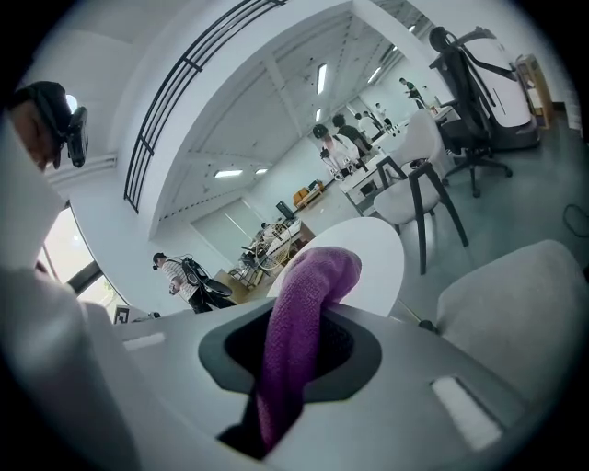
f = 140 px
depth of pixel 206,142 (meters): 2.0
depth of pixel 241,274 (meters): 3.3
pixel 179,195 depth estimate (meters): 2.4
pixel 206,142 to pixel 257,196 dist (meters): 3.3
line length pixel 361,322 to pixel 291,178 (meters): 5.4
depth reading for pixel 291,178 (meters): 5.0
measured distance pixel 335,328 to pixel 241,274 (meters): 3.7
